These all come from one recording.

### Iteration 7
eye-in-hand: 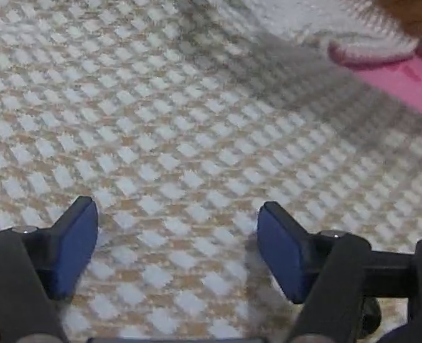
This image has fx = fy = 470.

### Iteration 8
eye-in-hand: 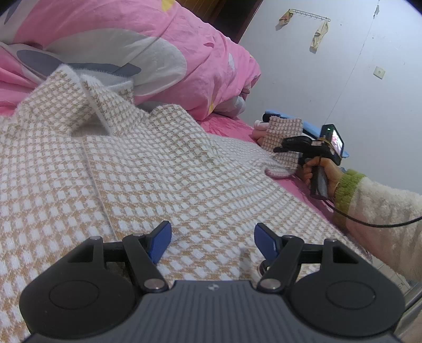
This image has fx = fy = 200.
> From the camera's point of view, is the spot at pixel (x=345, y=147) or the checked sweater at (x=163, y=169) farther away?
spot at pixel (x=345, y=147)
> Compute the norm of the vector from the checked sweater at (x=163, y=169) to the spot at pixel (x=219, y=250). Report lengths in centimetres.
11.6
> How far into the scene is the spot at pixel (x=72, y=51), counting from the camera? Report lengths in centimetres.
20.9
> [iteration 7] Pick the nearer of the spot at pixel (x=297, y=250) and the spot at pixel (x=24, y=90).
spot at pixel (x=297, y=250)
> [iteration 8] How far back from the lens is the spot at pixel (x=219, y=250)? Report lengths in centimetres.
15.3
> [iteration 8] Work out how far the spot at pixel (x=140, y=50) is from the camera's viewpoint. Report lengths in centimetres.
26.9
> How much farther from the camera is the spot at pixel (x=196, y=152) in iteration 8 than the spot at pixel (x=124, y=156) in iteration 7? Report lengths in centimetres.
8.0
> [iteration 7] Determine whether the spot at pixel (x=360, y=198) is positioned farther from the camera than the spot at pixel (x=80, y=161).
yes
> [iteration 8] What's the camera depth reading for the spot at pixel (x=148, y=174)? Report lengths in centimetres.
19.6
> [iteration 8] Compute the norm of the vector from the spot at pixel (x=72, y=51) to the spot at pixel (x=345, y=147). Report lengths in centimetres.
158.9
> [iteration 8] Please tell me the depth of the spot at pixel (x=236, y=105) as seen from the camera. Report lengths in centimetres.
75.7
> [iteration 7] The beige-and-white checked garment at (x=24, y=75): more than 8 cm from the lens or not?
yes
